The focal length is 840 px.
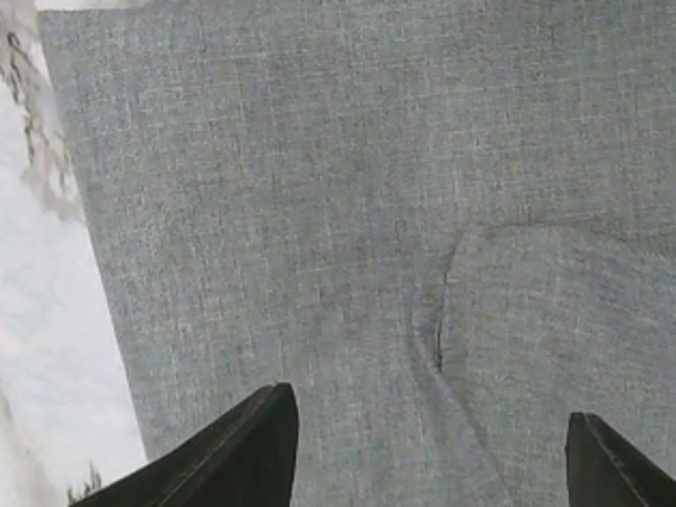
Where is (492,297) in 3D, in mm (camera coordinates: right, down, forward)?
(42, 12, 227)

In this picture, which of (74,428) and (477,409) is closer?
(477,409)

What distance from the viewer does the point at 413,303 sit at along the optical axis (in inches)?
9.16

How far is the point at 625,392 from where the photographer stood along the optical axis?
217 mm

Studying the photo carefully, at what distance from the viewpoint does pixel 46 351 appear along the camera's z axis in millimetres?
251

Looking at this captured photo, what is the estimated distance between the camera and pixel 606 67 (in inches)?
8.78

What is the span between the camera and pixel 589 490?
0.387ft

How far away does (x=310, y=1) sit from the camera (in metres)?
0.240

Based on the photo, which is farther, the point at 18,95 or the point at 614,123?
the point at 18,95

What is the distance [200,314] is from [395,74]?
0.086 m

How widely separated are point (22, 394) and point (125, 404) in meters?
0.031

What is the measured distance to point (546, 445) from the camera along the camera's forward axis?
0.221 meters

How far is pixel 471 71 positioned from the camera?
230mm

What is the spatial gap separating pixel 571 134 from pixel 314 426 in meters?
0.107

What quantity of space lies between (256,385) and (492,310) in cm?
6.9

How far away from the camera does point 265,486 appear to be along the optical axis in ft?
0.467

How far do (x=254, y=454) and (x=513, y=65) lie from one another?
0.455 feet

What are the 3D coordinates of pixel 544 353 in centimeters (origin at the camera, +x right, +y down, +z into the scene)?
(5.6, 2.7, 22.2)

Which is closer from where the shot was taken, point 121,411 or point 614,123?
point 614,123

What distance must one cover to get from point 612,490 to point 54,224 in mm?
193

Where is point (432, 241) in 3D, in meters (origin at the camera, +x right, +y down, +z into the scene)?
(0.026, -0.003, 0.232)
